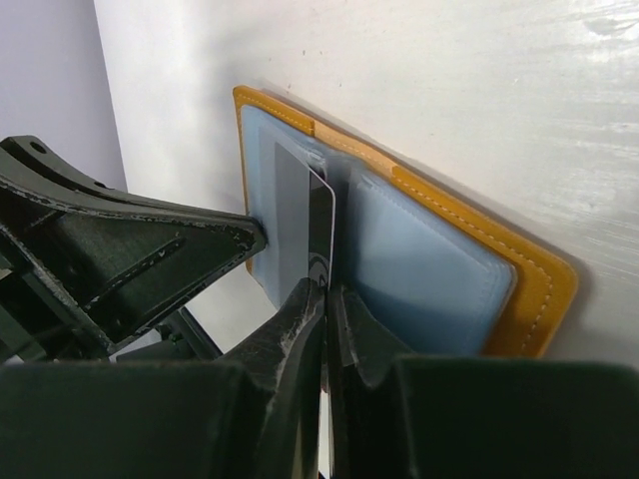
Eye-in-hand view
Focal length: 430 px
please estimate depth for the point at x=4, y=168
(Unit: m) Digits only.
0.172
what is distance of the point at x=352, y=191 to the camera
(Unit: m) Digits only.
0.137
Report the point-to-point distance between the point at x=352, y=191 and the point at x=27, y=23. (Unit: m) Digits only.
0.575
Estimate the distance between the camera and the point at x=24, y=148. (Unit: m) Digits only.
0.193
